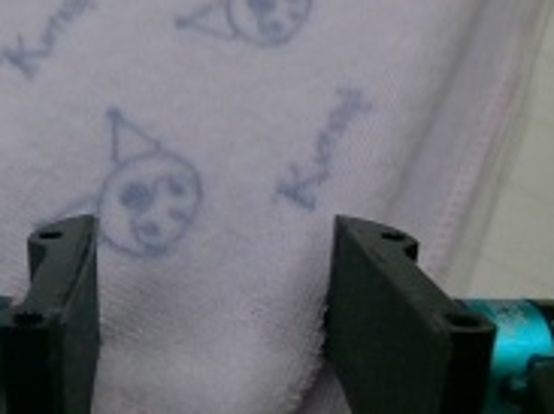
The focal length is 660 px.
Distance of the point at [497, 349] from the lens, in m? 0.082 metres
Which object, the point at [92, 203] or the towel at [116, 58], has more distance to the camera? the towel at [116, 58]
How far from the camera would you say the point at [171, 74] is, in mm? 139 millimetres
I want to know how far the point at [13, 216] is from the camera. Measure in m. 0.107 metres
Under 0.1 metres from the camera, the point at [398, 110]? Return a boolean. false
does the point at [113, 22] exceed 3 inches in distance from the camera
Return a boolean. true
